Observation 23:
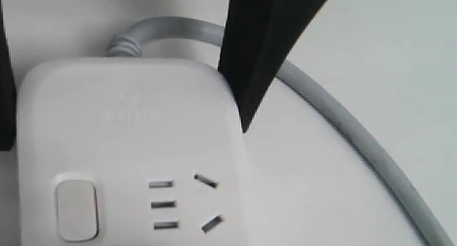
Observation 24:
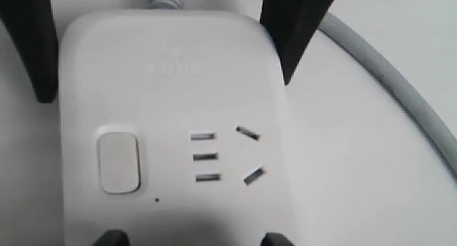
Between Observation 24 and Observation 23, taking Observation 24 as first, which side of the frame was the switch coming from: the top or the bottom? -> the top
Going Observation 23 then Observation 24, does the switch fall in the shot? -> no
